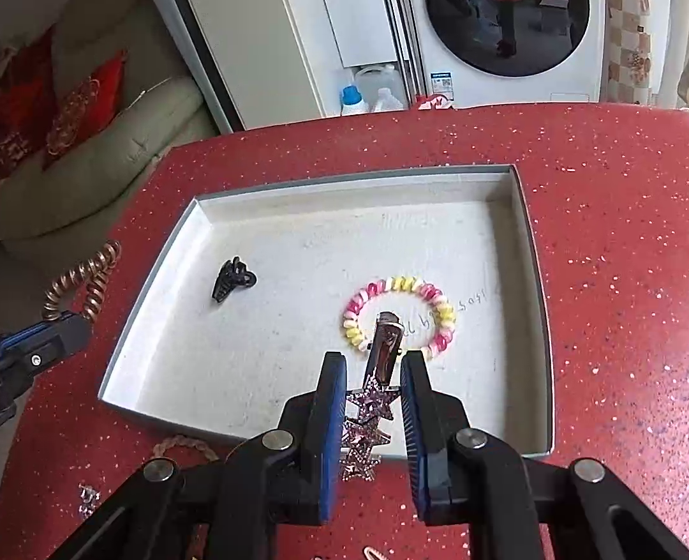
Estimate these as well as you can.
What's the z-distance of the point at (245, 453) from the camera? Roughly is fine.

About 7cm.

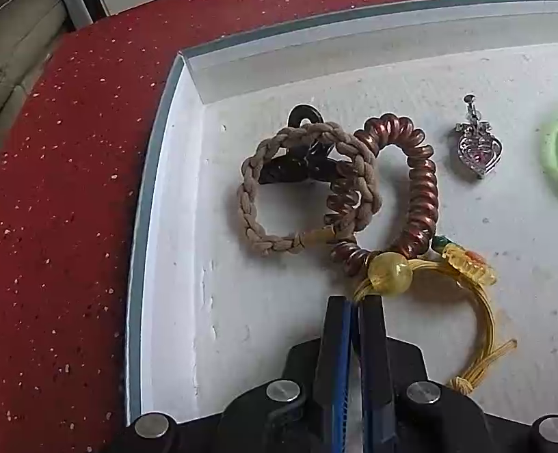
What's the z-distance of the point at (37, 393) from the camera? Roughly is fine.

About 16cm.

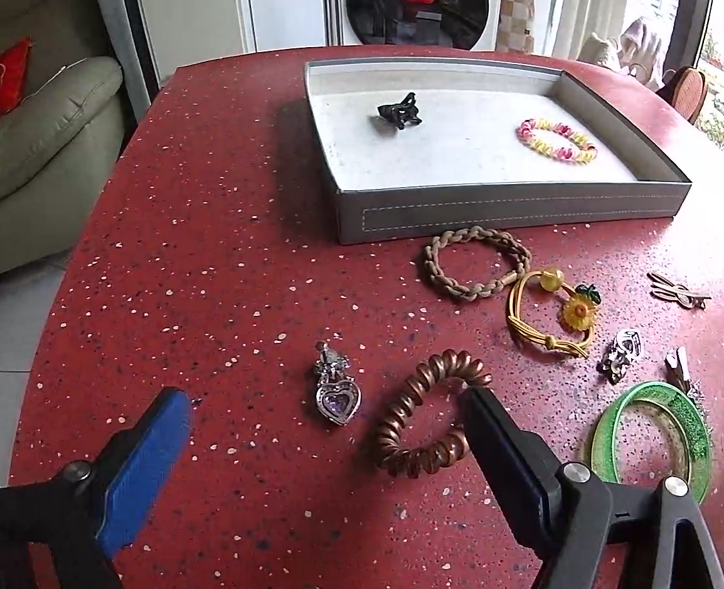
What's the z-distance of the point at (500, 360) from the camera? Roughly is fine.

About 17cm.

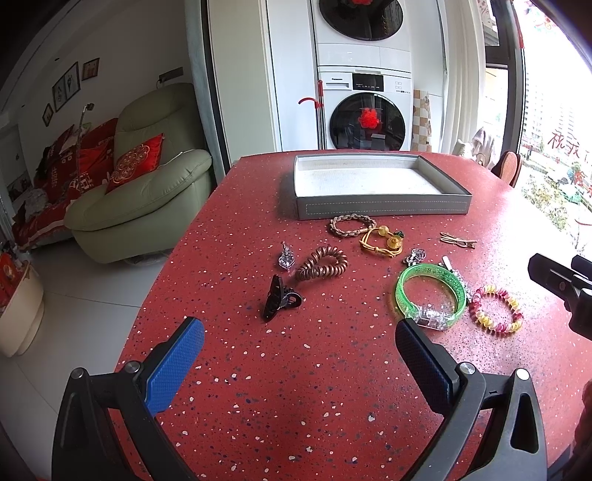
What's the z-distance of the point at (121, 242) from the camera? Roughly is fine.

About 97cm.

